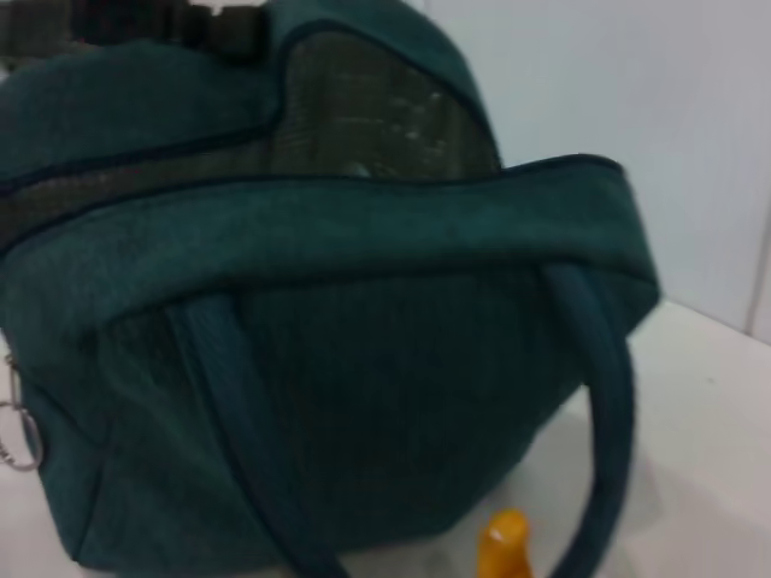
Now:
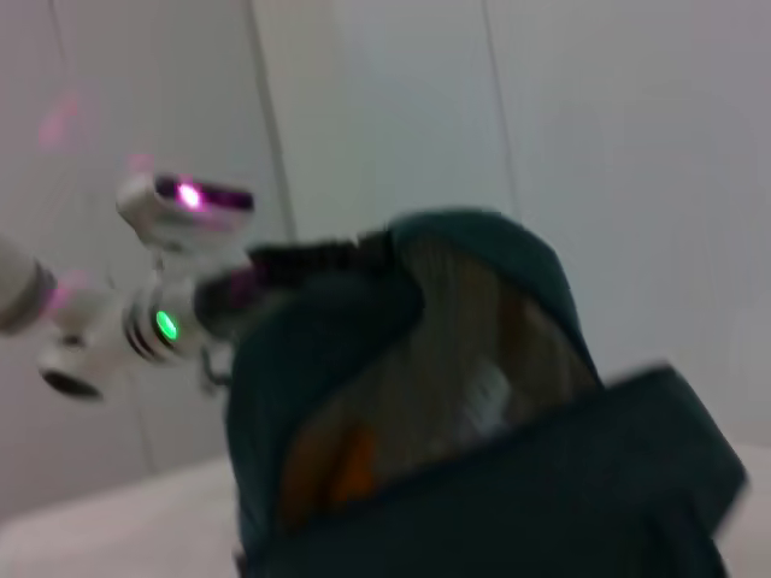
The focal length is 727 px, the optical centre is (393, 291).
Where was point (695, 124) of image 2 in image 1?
out of view
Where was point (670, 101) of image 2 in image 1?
out of view
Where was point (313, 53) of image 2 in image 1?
out of view
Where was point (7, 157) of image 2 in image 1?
out of view
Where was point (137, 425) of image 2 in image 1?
out of view
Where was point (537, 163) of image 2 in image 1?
out of view
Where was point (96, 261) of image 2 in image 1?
out of view
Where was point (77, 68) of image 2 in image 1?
out of view
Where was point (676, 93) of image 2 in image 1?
out of view
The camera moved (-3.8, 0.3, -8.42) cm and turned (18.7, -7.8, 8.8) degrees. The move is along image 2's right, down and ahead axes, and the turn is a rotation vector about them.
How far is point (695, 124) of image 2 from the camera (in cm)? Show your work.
Same point in image 1: out of view, so can't triangulate
Depth by eye ≈ 55.4 cm
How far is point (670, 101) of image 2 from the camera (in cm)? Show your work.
Same point in image 1: out of view, so can't triangulate
Depth by eye ≈ 56.9 cm
